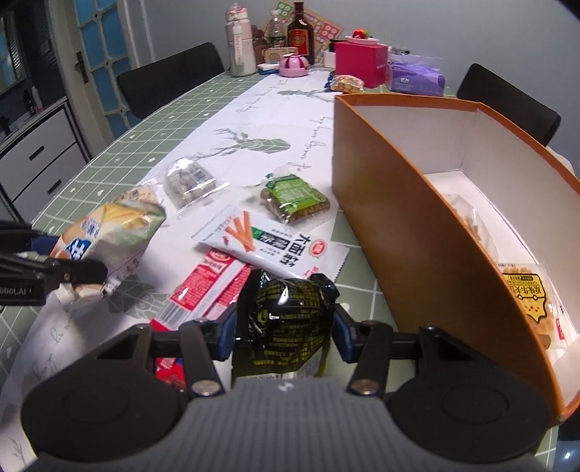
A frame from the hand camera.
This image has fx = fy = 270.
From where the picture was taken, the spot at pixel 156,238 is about 11.1 in away.
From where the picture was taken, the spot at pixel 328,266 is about 9.3 in away.
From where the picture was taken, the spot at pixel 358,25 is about 27.1 in away.
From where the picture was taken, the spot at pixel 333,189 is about 12.2 in away.
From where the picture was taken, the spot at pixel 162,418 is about 1.7 in away.
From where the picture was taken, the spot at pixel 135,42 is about 35.2 in away.
